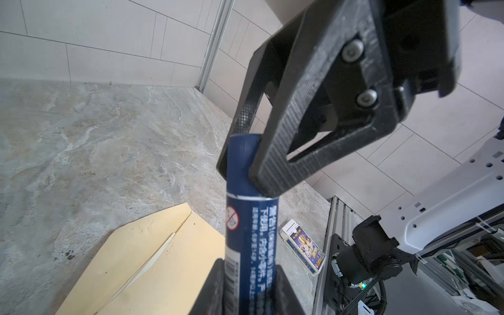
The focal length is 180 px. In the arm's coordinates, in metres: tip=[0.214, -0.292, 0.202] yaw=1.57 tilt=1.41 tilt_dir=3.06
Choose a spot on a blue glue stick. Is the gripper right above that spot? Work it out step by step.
Blue glue stick: pixel (250, 232)
Spot straight below the gripper: (241, 269)
Offset right in the image ≈ -0.011 m (measured in the arm's xy plane; from this camera angle, the point appears right of the landing spot)
Offset up in the image ≈ -0.001 m
Image right, in the arm's axes = (cos(yaw), sin(yaw)) = (cos(1.57), sin(1.57)) = (0.001, 1.000)
Image up, in the arm's axes = (-sin(yaw), cos(yaw)) = (-1.000, 0.001)
Move = offset right * image right + offset up * image up = -0.011 * (0.001, 1.000) + (-0.001) * (-1.000, 0.001) = (0.001, -0.011) m
Goal = tip + move = (0.214, -0.292) + (0.001, -0.011) = (0.215, -0.303) m
Length of the move = sqrt(0.001^2 + (-0.011)^2) = 0.011 m
Lined up (within 0.02 m)? 0.011 < 0.02, so yes
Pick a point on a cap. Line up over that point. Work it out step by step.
Cap: pixel (241, 161)
Spot straight below the gripper: (241, 269)
Offset right in the image ≈ -0.023 m
Offset up in the image ≈ 0.016 m
Image right, in the arm's axes = (cos(yaw), sin(yaw)) = (cos(1.57), sin(1.57)) = (0.001, 1.000)
Image up, in the arm's axes = (-sin(yaw), cos(yaw)) = (-1.000, 0.001)
Move = offset right * image right + offset up * image up = -0.023 * (0.001, 1.000) + 0.016 * (-1.000, 0.001) = (-0.016, -0.023) m
Goal = tip + move = (0.214, -0.292) + (-0.016, -0.023) = (0.198, -0.315) m
Length of the move = sqrt((-0.016)^2 + (-0.023)^2) = 0.028 m
Lined up already (within 0.02 m)? 0.028 >= 0.02, so no
